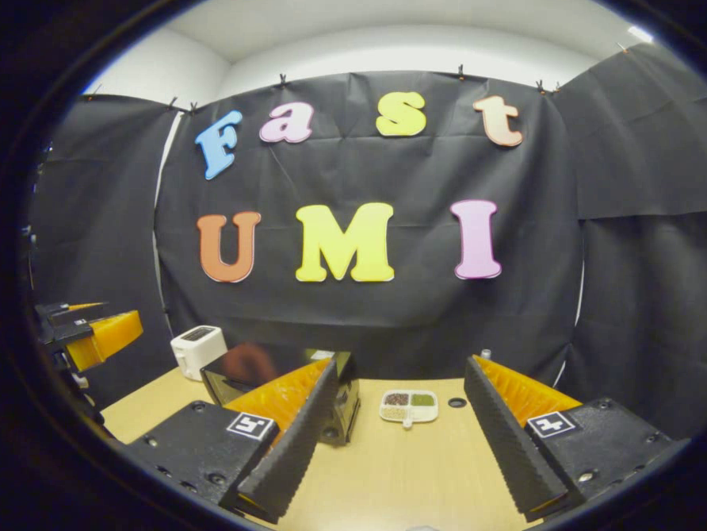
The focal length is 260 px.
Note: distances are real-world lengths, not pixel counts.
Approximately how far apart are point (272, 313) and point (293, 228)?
36.5 cm

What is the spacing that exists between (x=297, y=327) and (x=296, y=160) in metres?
0.693

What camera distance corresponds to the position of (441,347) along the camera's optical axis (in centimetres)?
78.9

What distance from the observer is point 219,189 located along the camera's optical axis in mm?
959

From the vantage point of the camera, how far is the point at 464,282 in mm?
765

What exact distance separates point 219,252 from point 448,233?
89.2cm

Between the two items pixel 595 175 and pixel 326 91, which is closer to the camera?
pixel 595 175

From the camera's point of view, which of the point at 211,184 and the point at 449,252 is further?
the point at 211,184

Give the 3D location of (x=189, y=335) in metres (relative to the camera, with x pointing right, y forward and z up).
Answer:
(-0.590, 0.716, -0.269)

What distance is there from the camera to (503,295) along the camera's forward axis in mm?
732

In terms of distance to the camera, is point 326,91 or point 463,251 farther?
point 326,91

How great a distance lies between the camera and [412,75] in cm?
80.6

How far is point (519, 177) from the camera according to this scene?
2.275 feet

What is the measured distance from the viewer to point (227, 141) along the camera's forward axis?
952mm

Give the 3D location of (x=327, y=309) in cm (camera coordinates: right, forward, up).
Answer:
(-9.3, 87.2, -17.4)

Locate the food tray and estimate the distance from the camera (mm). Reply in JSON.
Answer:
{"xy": [409, 406], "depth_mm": 585}

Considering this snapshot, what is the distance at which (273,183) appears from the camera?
0.898 metres

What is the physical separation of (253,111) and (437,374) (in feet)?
4.934
